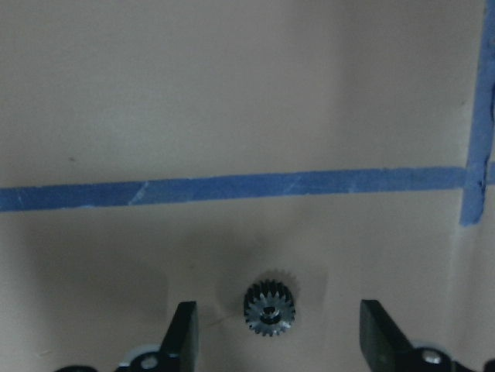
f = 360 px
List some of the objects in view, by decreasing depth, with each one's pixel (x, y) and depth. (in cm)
1. black metal gear: [268, 306]; 15.5 cm
2. blue tape strip: [235, 187]; 14.7 cm
3. blue tape strip: [482, 128]; 14.4 cm

